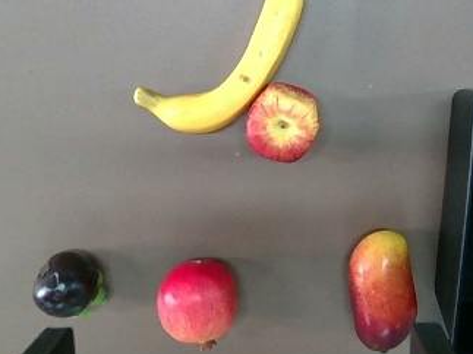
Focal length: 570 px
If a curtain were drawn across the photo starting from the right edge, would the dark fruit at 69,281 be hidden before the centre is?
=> no
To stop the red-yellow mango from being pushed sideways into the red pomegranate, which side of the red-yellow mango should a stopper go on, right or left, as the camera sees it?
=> left
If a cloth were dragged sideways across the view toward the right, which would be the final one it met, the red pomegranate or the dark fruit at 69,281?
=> the red pomegranate
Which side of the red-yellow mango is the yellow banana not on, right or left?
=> right
